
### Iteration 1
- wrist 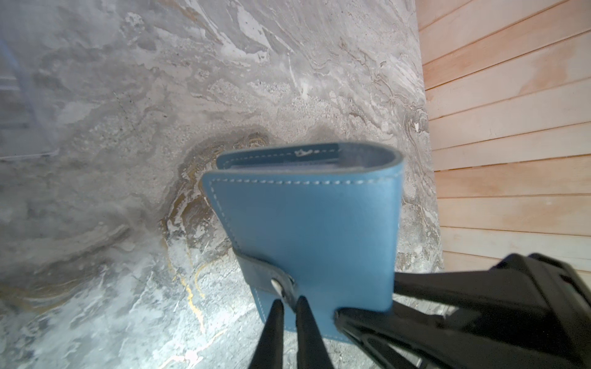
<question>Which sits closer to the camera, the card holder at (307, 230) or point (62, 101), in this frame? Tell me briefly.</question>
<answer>The nearer one is the card holder at (307, 230).</answer>
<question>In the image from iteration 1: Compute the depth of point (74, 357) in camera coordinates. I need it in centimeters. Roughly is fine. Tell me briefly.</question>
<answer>The depth is 11cm.</answer>
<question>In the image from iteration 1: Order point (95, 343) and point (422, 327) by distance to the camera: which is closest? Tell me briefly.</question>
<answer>The nearer one is point (422, 327).</answer>

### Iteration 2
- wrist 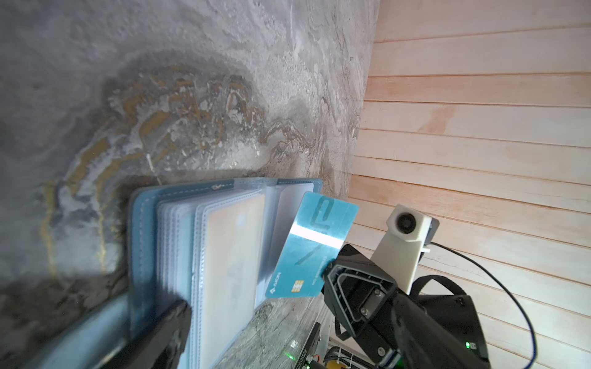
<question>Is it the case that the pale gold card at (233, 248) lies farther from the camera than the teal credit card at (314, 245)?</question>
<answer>no</answer>
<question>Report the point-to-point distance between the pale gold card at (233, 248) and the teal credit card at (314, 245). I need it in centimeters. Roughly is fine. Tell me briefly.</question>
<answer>Roughly 7cm.</answer>
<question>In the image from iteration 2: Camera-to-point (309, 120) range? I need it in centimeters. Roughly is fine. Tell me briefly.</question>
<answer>It's about 22cm away.</answer>
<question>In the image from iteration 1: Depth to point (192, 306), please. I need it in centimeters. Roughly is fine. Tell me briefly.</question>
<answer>Close to 14cm.</answer>

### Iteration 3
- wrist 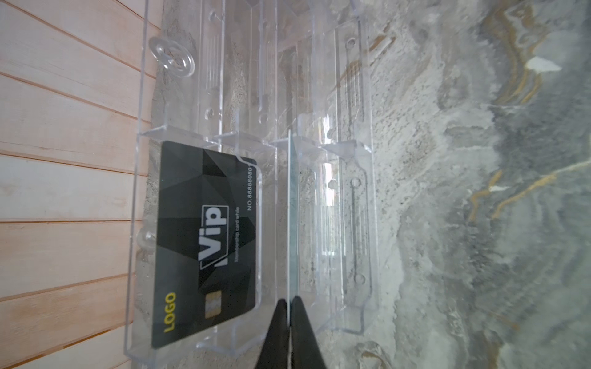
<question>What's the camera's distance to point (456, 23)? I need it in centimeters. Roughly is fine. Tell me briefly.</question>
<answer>About 13cm from the camera.</answer>
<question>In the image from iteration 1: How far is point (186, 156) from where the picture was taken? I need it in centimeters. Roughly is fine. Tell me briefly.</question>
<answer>Point (186, 156) sits about 14cm away.</answer>
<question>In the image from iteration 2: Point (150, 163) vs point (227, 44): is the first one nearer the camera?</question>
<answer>yes</answer>
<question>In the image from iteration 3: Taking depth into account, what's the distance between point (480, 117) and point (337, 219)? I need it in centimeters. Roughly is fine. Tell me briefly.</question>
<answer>10cm or so.</answer>
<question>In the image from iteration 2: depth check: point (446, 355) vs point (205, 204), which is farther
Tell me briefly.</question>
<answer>Point (205, 204), I'd say.</answer>
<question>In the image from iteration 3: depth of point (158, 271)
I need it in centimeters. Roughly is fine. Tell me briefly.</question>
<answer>About 10cm from the camera.</answer>
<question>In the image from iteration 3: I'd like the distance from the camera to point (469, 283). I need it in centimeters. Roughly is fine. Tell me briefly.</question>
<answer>It's 11cm away.</answer>
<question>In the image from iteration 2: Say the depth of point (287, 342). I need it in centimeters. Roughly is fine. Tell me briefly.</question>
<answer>About 30cm from the camera.</answer>
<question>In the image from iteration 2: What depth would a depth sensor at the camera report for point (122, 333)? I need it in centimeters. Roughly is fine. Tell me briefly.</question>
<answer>9cm, roughly.</answer>
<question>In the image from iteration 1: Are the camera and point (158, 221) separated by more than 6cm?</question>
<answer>yes</answer>
